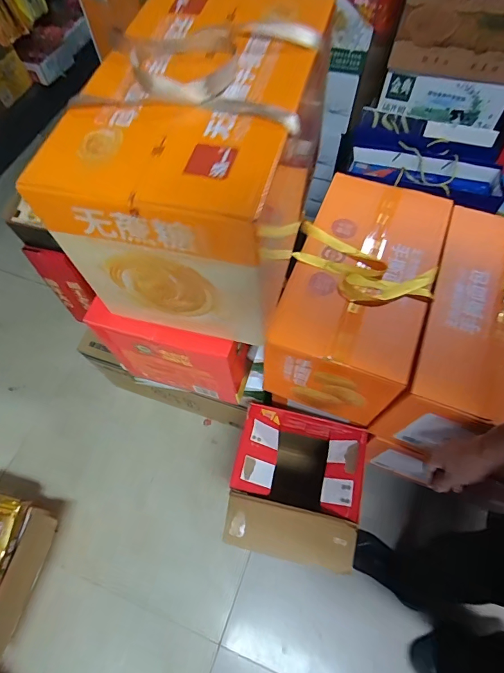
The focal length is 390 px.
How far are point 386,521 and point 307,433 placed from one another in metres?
0.436

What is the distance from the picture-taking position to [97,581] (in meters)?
1.137

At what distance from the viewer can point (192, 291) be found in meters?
0.468

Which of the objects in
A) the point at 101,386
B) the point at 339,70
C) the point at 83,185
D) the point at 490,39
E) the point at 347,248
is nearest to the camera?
the point at 83,185

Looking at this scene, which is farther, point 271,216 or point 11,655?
point 11,655

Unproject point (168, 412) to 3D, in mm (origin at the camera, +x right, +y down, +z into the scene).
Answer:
(-283, 258, 1334)

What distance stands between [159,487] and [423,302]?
3.183ft

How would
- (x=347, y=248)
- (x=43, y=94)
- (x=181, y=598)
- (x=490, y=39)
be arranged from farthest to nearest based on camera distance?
(x=43, y=94)
(x=181, y=598)
(x=490, y=39)
(x=347, y=248)

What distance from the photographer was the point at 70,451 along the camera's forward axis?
4.255ft

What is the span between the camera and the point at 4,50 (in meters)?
1.935

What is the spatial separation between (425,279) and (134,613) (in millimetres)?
1180

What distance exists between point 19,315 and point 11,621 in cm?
106.3

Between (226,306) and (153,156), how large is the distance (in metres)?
0.181

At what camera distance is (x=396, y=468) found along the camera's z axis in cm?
100.1

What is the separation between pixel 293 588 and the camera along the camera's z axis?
3.915 ft

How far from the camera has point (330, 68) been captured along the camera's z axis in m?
0.958

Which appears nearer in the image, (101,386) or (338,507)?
(338,507)

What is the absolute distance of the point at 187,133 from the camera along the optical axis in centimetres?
39.4

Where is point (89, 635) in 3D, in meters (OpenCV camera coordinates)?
(-0.459, 0.845, 1.107)

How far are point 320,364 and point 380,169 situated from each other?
2.110 feet

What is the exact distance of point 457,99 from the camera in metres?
0.956

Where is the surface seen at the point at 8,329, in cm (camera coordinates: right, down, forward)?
(-98.1, -3.0, 158.2)

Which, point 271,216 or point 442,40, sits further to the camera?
point 442,40
